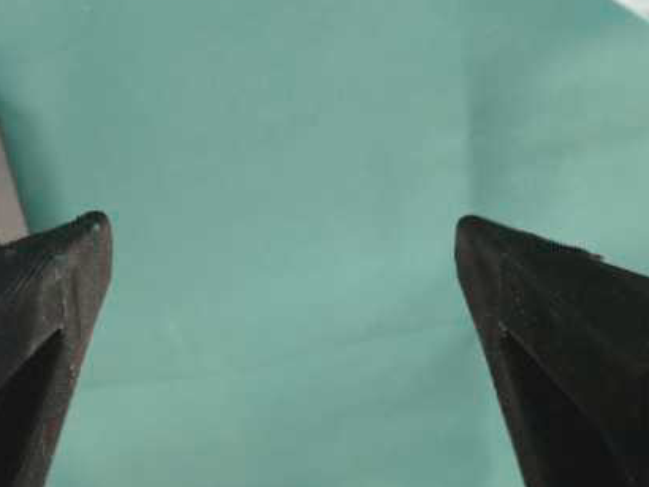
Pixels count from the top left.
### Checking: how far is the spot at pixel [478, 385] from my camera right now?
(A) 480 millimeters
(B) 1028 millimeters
(A) 480 millimeters

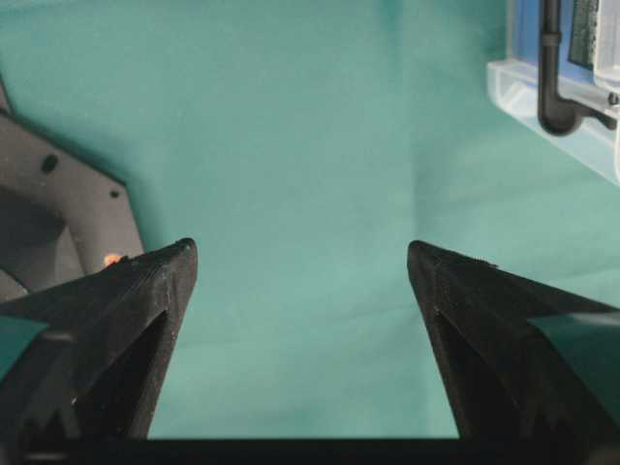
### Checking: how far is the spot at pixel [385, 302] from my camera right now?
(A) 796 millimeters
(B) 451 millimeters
(B) 451 millimeters

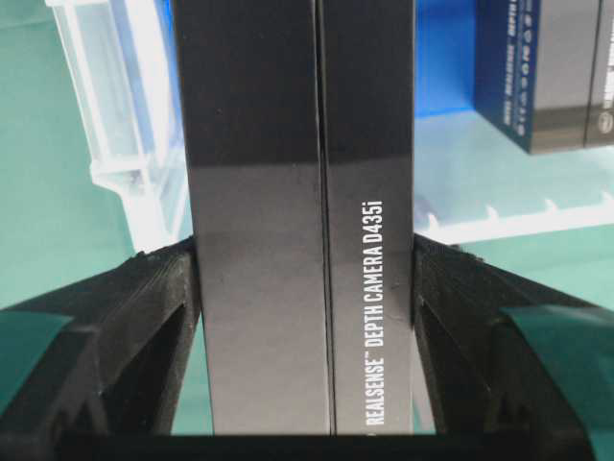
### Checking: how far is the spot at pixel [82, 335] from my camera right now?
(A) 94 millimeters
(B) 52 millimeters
(A) 94 millimeters

